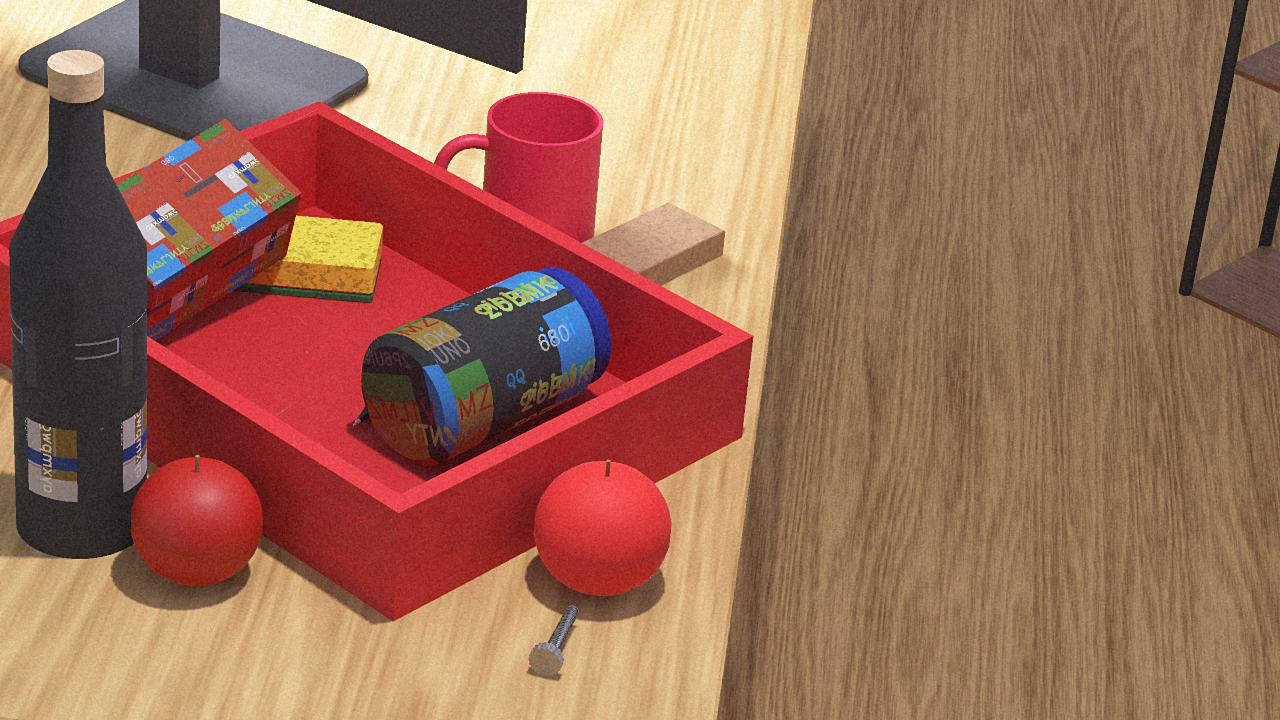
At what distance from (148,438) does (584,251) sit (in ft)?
1.015

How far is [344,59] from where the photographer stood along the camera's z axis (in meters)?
2.421

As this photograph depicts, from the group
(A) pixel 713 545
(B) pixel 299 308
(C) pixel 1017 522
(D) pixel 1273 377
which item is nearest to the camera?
(A) pixel 713 545

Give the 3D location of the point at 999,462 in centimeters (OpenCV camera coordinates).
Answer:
(37.7, 10.8, 339.4)

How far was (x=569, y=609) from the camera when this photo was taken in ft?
6.048

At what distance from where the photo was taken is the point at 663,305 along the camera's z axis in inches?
79.77

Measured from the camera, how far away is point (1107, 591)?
3.208 m

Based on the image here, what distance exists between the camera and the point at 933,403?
3.484 meters

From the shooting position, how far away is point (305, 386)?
80.38 inches

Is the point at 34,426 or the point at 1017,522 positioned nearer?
the point at 34,426

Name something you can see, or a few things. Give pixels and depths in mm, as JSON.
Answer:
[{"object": "monitor", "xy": [254, 65], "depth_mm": 2401}, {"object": "sponge", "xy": [325, 262], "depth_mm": 2120}]

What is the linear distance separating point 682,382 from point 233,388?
0.291m

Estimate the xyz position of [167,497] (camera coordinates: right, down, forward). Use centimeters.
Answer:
(-26.6, 7.7, 181.9)

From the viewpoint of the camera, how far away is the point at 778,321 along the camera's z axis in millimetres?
3606

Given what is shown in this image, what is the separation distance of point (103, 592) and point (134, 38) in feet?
2.276

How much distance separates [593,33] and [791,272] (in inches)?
47.80

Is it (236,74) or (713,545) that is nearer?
(713,545)

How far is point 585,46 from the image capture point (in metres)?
2.496
